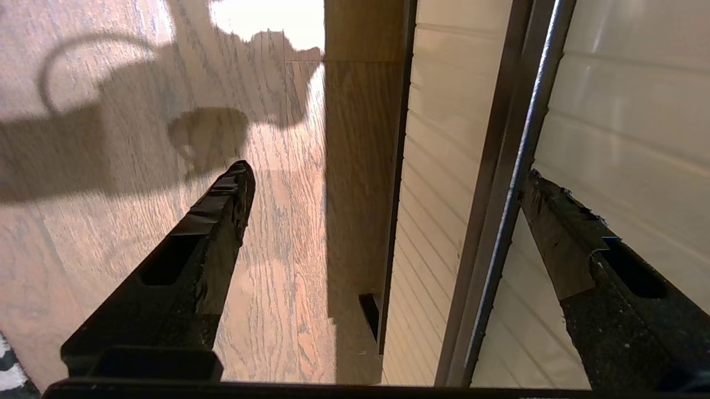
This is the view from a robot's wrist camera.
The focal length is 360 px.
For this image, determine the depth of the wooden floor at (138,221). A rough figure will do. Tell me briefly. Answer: 40 centimetres or so.
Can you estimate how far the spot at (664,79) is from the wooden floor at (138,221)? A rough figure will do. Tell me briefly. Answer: Approximately 45 centimetres.
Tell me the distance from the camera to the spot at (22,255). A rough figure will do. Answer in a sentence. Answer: I'd say 38 centimetres.
